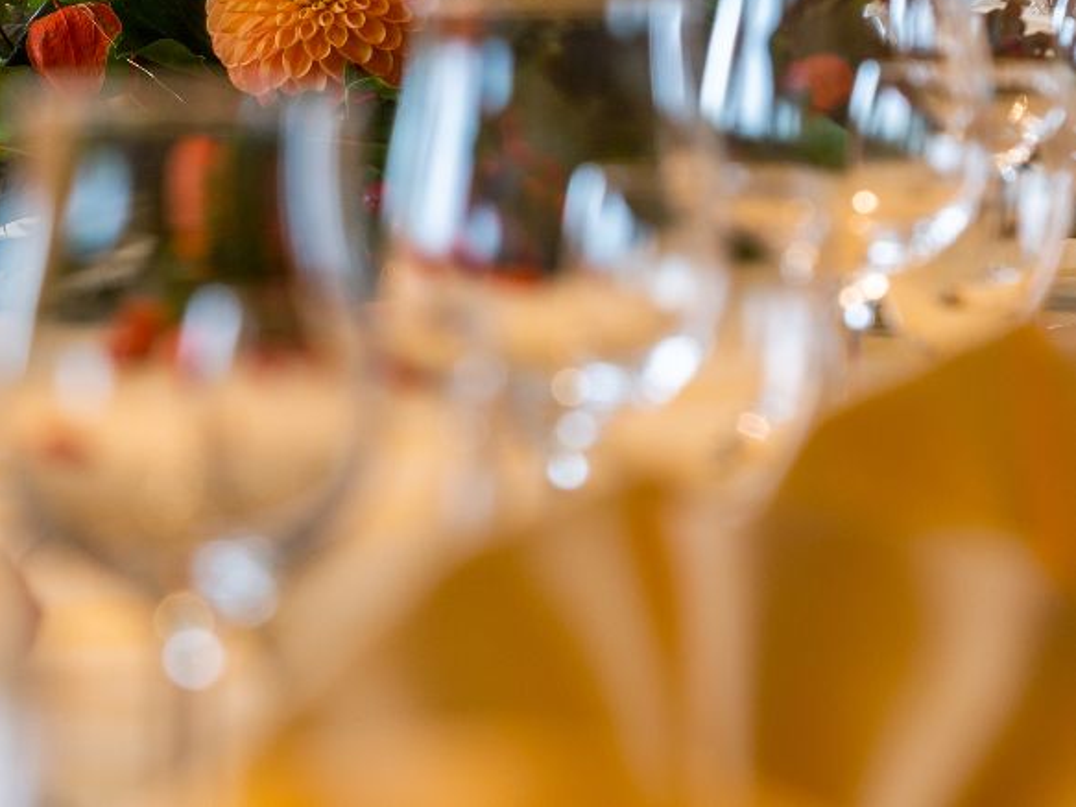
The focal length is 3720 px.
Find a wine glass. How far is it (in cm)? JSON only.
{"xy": [178, 351], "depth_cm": 76.0}
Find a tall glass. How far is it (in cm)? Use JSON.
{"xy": [549, 216], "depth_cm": 88.3}
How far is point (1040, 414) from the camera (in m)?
1.032
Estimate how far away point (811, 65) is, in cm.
107.7
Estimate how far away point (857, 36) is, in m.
1.085
